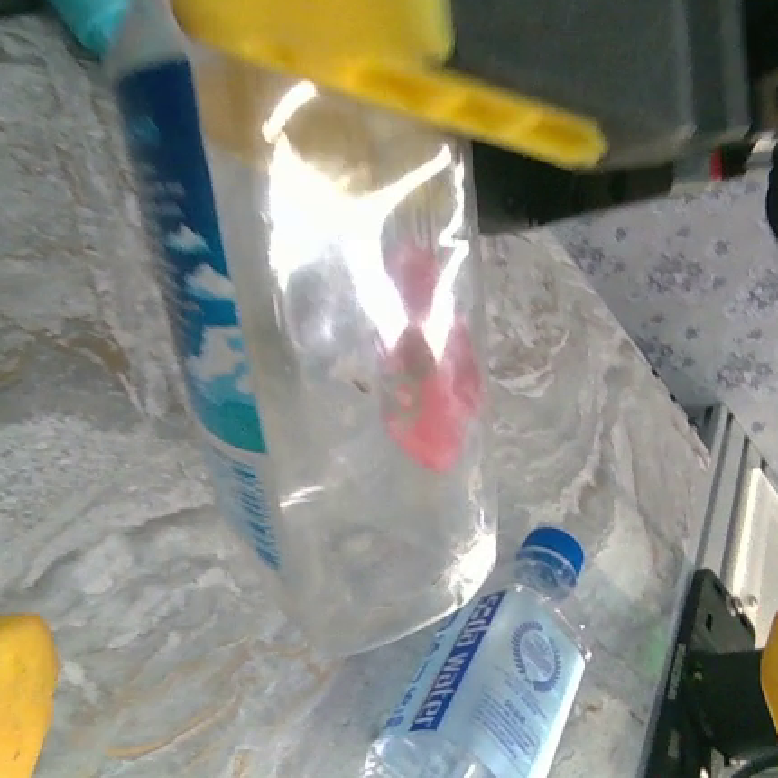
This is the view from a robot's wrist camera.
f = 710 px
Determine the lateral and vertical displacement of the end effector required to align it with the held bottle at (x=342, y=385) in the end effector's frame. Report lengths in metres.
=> 0.011 m to the left, 0.019 m up
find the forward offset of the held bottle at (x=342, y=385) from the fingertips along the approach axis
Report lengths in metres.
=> Roughly 0.041 m
